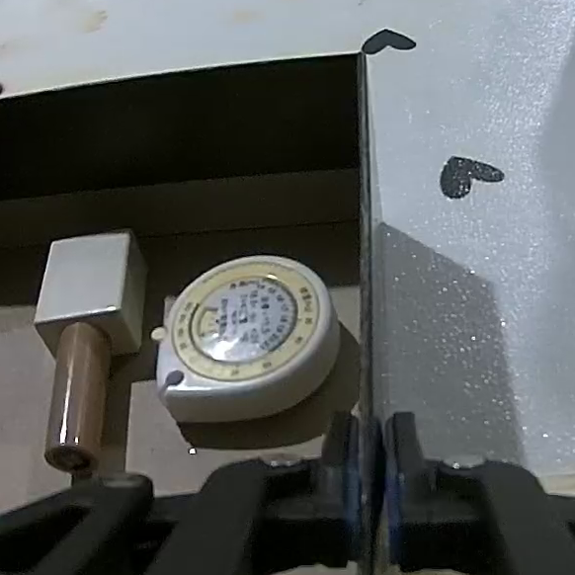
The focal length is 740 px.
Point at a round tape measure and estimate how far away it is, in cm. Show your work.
Position in the image: (253, 342)
Edge pixels: (159, 344), (340, 333)
Span in pixels = √((340 - 159)² + (344 - 333)²) = 181 px
Physical span ≈ 5.4 cm
Depth = focal length × physical span / span in pixels = 740 × 5.4 / 181 = 22.1 cm
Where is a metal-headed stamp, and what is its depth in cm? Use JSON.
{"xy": [85, 322], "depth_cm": 21.7}
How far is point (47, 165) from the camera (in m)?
0.25
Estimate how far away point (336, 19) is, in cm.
39.1
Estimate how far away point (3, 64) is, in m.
0.40
